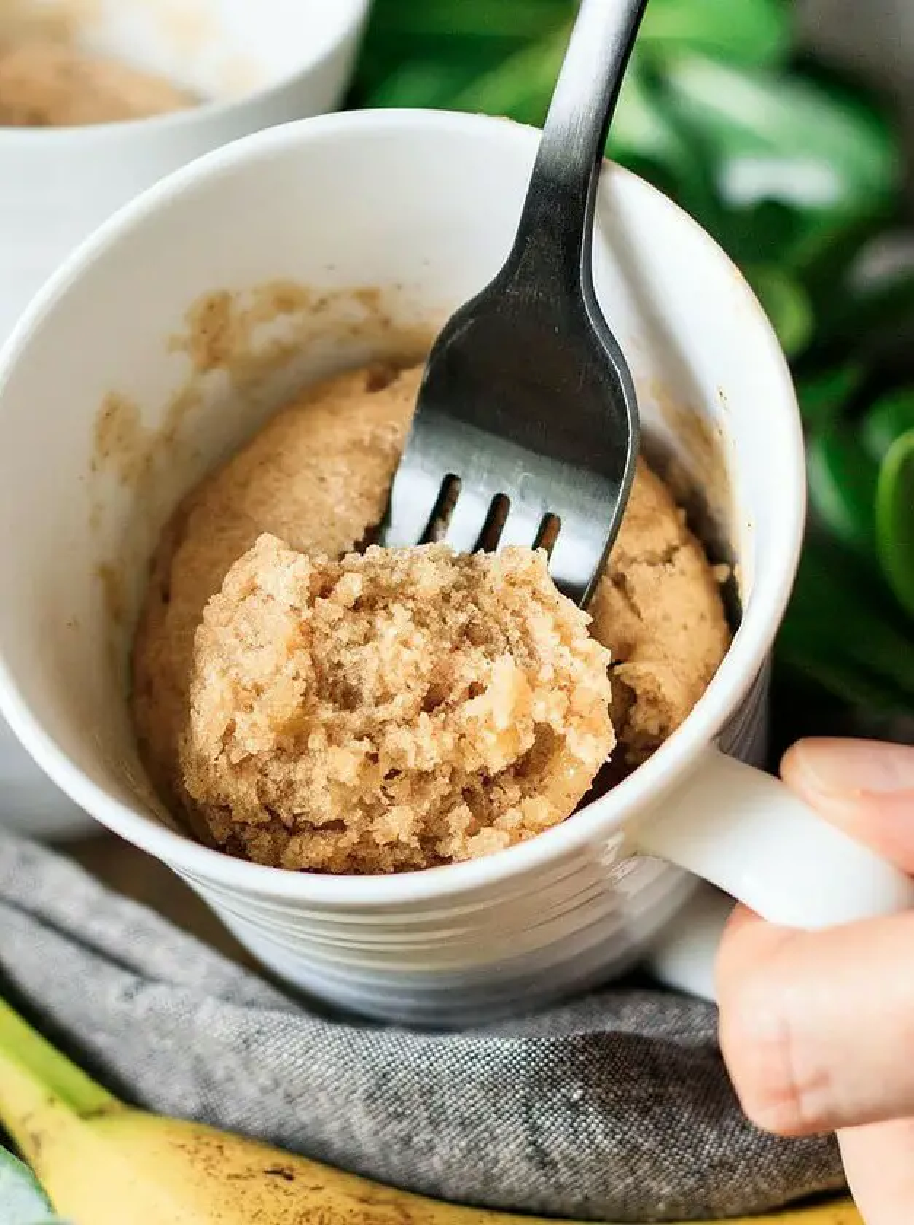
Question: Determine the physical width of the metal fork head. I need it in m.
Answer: 0.024 metres

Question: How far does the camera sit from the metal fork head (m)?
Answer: 0.234 metres

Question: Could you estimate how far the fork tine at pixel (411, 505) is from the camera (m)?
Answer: 0.241 metres

